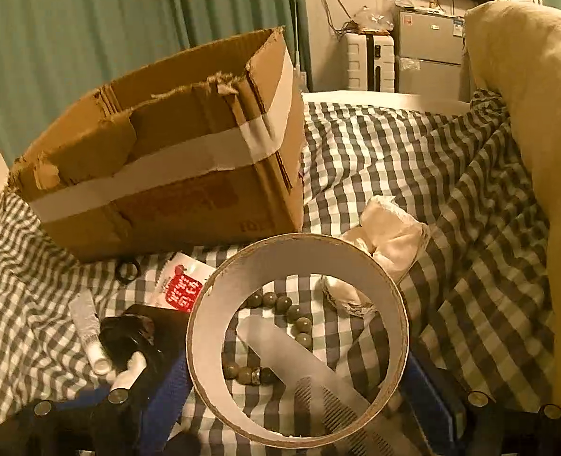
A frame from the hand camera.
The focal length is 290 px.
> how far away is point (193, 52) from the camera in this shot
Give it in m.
0.327m
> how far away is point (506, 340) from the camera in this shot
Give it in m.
0.109m
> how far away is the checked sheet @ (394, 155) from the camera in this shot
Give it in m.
0.296m
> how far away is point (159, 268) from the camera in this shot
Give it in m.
0.249m
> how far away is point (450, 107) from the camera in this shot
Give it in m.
0.437m
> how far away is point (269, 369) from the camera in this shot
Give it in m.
0.178m
